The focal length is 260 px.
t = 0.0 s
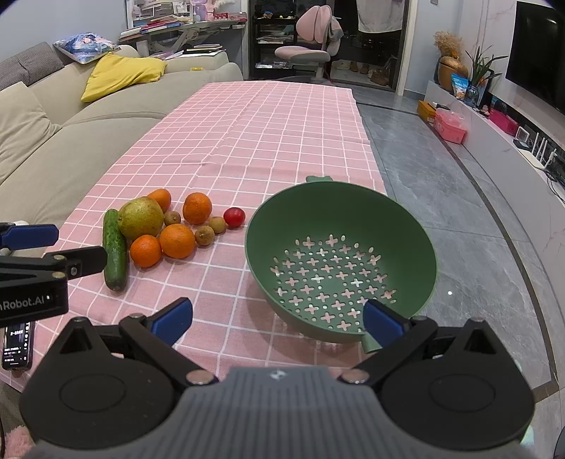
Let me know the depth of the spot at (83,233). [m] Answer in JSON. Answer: {"estimate_m": 0.357}
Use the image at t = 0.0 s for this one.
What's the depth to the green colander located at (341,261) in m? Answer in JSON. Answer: {"estimate_m": 0.312}
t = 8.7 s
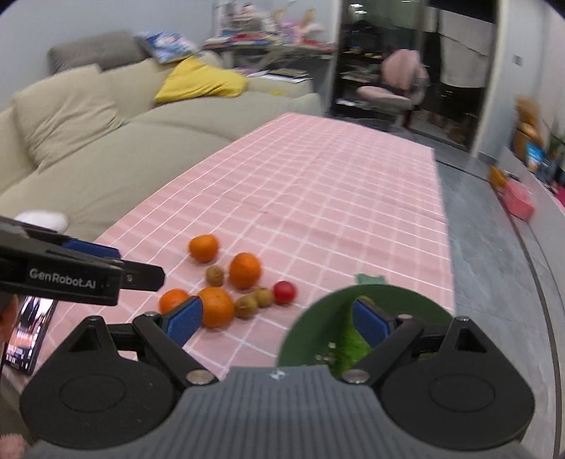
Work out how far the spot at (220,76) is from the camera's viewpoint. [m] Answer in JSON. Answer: {"estimate_m": 1.193}
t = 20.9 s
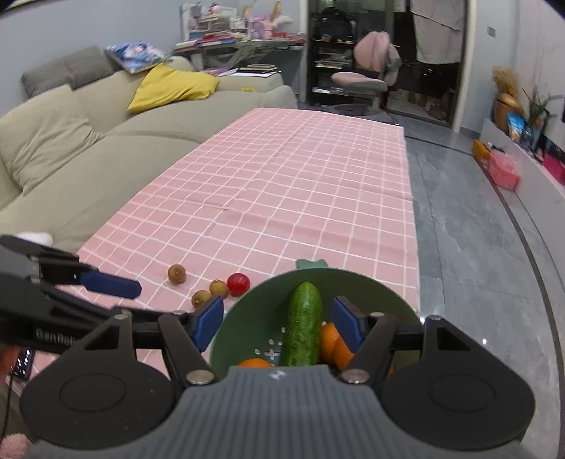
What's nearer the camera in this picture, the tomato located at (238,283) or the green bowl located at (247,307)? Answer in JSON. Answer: {"estimate": "green bowl"}
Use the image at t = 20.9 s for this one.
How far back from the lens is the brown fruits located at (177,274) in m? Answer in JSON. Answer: {"estimate_m": 0.340}
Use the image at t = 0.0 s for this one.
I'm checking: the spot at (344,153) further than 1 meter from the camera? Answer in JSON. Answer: {"estimate": false}
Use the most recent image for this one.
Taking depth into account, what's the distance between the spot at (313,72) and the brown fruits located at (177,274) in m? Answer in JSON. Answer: {"estimate_m": 2.731}
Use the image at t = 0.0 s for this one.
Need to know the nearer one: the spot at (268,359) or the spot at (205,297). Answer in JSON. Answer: {"estimate": "spot at (268,359)"}
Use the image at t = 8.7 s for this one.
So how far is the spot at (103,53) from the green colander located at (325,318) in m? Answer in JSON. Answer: {"estimate_m": 1.433}
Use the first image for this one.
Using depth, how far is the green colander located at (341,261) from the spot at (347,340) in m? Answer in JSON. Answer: {"estimate_m": 0.129}
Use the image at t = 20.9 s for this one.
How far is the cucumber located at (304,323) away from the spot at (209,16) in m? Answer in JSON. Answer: {"estimate_m": 2.350}
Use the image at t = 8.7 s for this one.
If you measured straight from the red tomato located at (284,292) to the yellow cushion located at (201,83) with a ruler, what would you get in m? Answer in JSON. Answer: {"estimate_m": 1.249}
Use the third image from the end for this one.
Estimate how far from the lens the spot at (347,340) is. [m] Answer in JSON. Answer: {"estimate_m": 0.197}
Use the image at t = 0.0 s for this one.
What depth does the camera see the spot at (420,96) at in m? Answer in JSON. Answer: {"estimate_m": 2.309}
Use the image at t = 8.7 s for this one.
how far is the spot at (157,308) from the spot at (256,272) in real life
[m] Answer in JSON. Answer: {"estimate_m": 0.137}
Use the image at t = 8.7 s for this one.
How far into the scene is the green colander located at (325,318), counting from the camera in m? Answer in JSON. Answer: {"estimate_m": 0.247}
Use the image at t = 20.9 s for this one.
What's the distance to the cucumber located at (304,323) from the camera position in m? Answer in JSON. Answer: {"estimate_m": 0.240}
